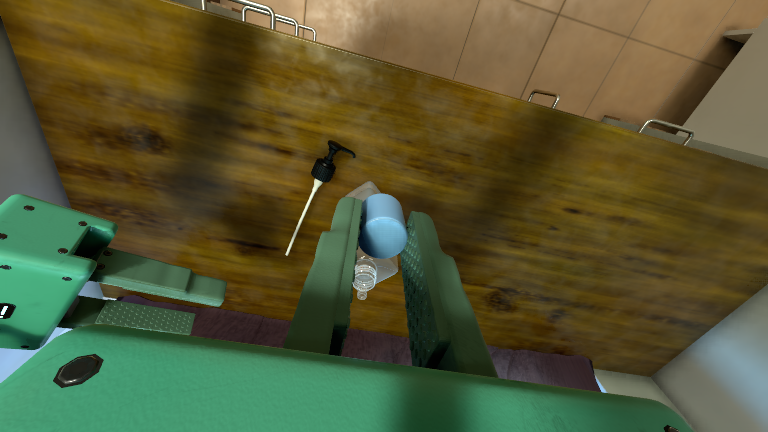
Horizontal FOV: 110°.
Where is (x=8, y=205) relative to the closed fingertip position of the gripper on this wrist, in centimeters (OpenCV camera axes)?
(-22.3, -0.3, 1.6)

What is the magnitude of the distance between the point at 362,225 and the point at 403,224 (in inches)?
0.71

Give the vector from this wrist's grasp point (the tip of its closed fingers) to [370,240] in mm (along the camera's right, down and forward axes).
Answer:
(-5, 14, -25)

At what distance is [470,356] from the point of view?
0.066m

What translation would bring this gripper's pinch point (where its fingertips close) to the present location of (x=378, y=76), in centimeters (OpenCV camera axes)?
(-0.7, -20.7, 26.3)

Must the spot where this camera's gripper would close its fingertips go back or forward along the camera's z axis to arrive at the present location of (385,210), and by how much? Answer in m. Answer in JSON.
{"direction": "back", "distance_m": 0.025}

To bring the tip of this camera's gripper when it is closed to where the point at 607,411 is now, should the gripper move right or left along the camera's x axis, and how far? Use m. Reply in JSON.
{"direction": "right", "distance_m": 0.042}

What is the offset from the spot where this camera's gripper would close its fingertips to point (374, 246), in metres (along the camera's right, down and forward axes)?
(-0.003, 0.017, -0.023)

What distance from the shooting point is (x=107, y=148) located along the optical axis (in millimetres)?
458

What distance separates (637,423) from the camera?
1.90 inches

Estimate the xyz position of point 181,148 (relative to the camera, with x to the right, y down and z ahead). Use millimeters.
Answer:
(-343, -114, 459)

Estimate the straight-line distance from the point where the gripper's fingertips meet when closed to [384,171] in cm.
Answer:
34.7

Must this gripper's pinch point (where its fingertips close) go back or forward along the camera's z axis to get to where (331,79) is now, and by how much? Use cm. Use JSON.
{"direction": "forward", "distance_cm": 26.4}

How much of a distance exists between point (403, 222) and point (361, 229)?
0.019 metres

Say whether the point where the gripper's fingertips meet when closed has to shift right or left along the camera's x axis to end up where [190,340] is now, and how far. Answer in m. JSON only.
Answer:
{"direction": "left", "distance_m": 0.029}

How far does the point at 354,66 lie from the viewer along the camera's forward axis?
0.402 m

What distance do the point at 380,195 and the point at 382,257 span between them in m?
0.031

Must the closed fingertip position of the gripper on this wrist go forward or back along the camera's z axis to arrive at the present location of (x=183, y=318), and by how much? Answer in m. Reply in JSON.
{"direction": "forward", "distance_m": 0.122}

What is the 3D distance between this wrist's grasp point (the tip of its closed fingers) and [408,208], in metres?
0.379

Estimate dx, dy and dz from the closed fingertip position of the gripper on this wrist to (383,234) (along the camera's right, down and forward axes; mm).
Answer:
(1, 11, -26)
